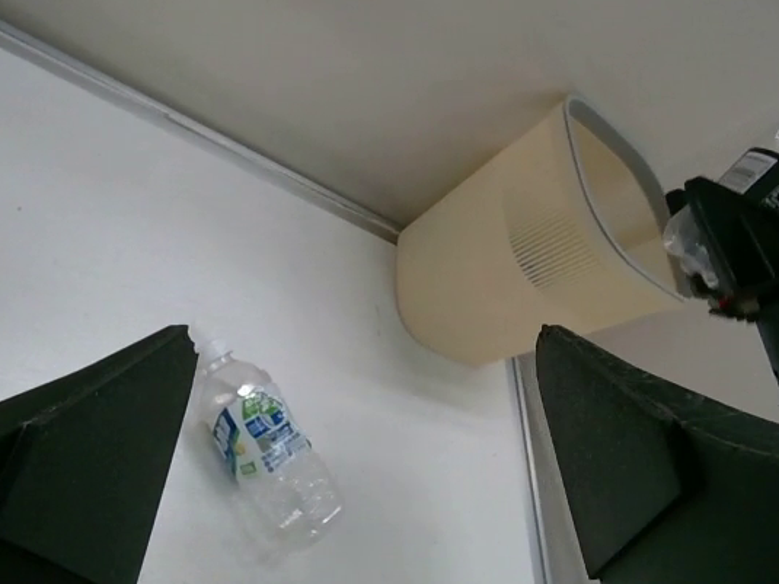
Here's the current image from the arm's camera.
Prompt: How wide is the bottle near column 283, row 476 where the fingers would close on it? Round it.
Response: Around 7 centimetres.

Prompt: How long is the bottle near column 283, row 476 in reality? Round it.
Response: Around 20 centimetres.

Prompt: From where the camera stands, is the bottle near column 283, row 476 or the beige bin near column 548, row 236 closer?
Response: The bottle.

